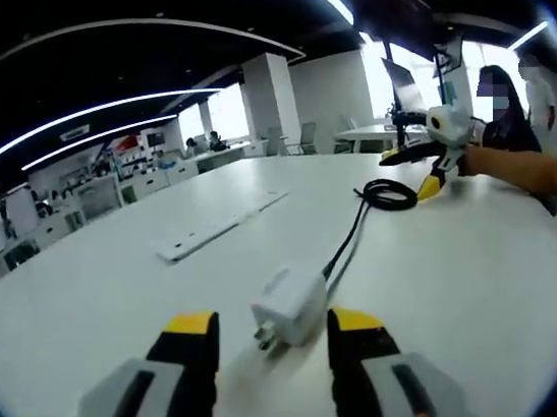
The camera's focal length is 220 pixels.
The camera sees the small white square charger adapter @ (288,306) at a depth of 0.4 feet.
Measured point to point, the spot at pixel (93,218) and the small white square charger adapter @ (288,306) are 6.6 feet apart.
The distance from the camera to the spot at pixel (384,74) minus the distance to the spot at pixel (397,281) comes out to 10.9 feet.
The estimated depth of the spot at pixel (293,209) from the camera is 1.2 feet.
Of the spot at pixel (93,218) and the spot at pixel (294,49), the one farther from the camera is the spot at pixel (294,49).
The nearer to the camera, of the spot at pixel (163,106) and the spot at pixel (321,100), is the spot at pixel (321,100).
